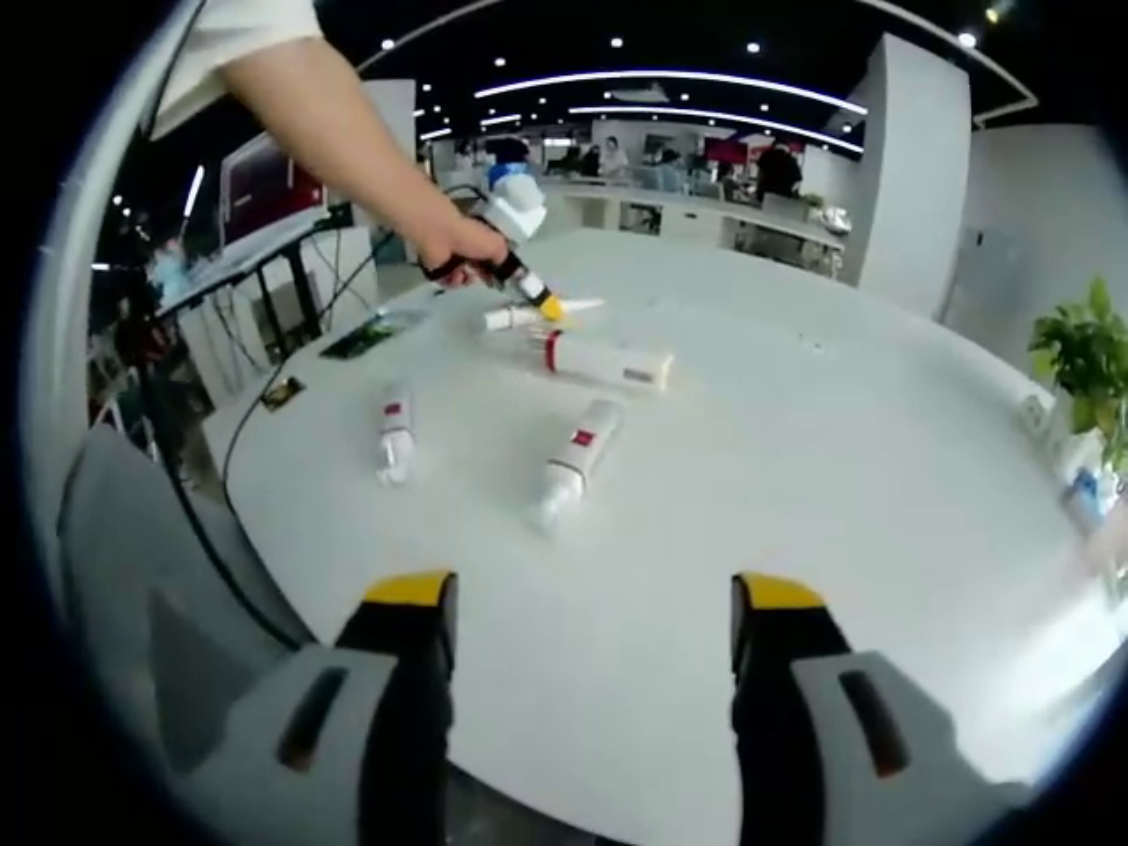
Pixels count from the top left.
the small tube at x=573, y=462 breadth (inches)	1.1
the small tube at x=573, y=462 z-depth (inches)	9.8
